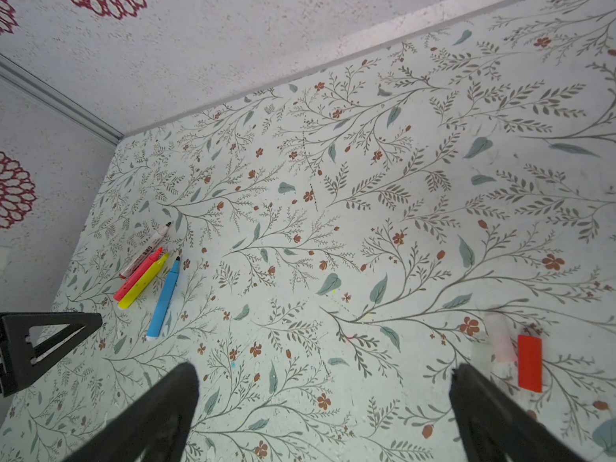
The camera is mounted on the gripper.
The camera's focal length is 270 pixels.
**Question:** gap between jaw tips and the pale pink cap at (499, 338) (millimeters)? Number only.
**Answer:** 212

**Question:** For this image, determine the depth of the red pen cap at (530, 363). [millimeters] Number only.
**Answer:** 211

**Question:** Must the jaws be moved left so they line up with the red pen cap at (530, 363)?
**Answer:** no

